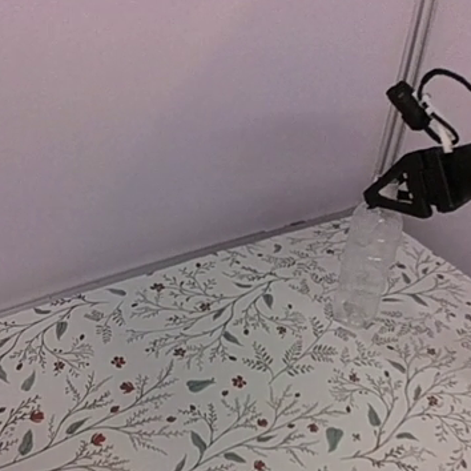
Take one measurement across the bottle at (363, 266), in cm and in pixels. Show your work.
Actual size ~ 6.0 cm
Edge pixels: (343, 261), (388, 272)
Apparent size = sqrt((388 - 343)**2 + (272 - 261)**2) = 46 px
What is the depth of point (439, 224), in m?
0.830
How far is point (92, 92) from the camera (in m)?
0.479
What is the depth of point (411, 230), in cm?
89.5
